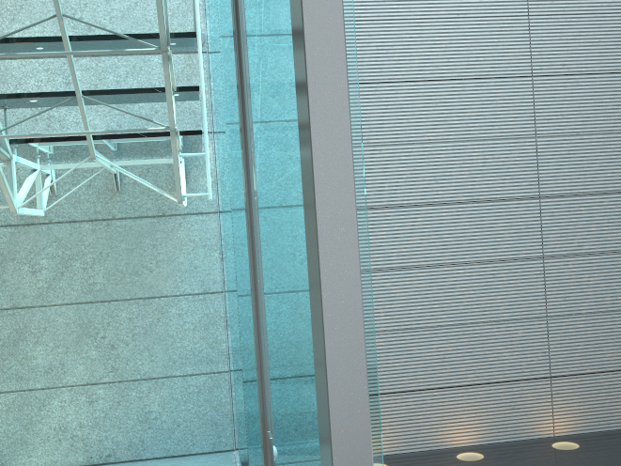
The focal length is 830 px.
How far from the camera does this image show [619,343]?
14.1ft

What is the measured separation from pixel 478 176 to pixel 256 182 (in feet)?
10.4

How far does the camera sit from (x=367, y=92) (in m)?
4.13

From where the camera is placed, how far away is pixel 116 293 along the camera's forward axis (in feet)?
13.6

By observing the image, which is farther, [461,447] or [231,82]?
[461,447]

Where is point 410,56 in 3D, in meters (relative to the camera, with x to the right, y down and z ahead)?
(0.50, -0.88, 4.17)

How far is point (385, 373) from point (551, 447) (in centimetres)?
89

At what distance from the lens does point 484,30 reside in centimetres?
421

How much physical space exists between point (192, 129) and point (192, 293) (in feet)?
2.71

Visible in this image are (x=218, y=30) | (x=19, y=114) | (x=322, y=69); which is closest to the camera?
(x=322, y=69)

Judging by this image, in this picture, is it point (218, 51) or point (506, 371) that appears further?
point (506, 371)

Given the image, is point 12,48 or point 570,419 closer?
point 12,48

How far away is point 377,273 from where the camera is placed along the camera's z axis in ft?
13.6

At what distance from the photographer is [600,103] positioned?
4.29m

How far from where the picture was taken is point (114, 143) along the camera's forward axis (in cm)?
344

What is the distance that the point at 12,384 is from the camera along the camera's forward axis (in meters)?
4.09

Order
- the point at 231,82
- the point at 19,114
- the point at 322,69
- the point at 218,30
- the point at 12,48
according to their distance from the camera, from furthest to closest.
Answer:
the point at 19,114
the point at 12,48
the point at 218,30
the point at 231,82
the point at 322,69

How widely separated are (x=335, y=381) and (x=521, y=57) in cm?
395

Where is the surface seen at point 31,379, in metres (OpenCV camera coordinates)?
(-1.36, 0.71, 4.10)

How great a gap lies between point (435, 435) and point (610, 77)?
2.06 metres

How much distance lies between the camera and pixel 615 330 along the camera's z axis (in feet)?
14.1

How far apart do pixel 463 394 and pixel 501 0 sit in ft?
6.59

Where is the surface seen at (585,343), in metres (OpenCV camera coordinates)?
(1.43, 0.57, 4.29)
